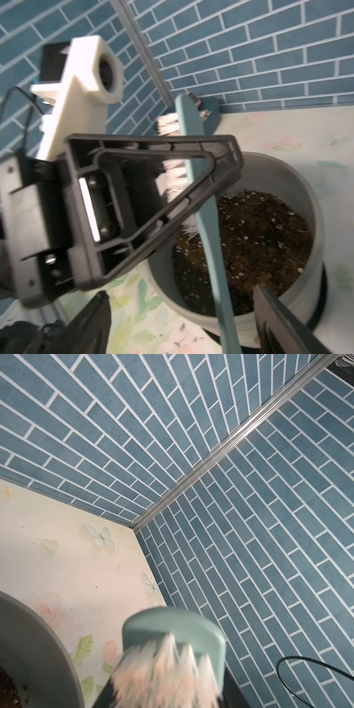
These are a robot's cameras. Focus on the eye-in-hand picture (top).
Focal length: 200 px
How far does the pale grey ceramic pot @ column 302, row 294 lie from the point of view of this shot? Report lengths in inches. About 6.5 inches
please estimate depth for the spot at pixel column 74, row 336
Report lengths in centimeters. About 6.8 centimeters
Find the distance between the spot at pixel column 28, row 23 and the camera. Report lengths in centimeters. About 50.8 centimeters
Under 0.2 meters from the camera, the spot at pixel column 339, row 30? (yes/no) No
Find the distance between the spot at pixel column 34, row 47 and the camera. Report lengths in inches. About 20.6 inches
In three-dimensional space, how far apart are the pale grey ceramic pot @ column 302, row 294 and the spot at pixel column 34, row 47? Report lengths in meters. About 0.724 meters
